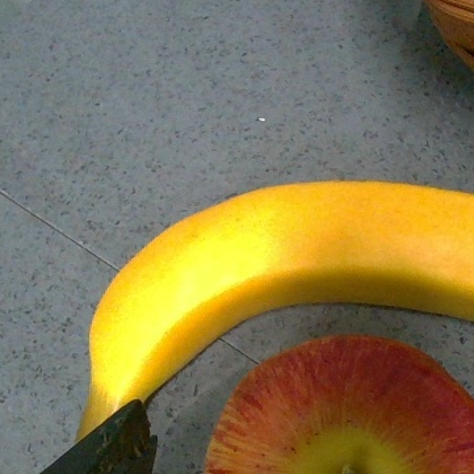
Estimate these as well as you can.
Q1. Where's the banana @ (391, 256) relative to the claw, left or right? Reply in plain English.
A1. In this image, the banana @ (391, 256) sits on the gripper's right.

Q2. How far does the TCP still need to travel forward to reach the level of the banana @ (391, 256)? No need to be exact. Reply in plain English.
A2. The along-axis distance from the fingertips to the banana @ (391, 256) works out to 0.06 meters.

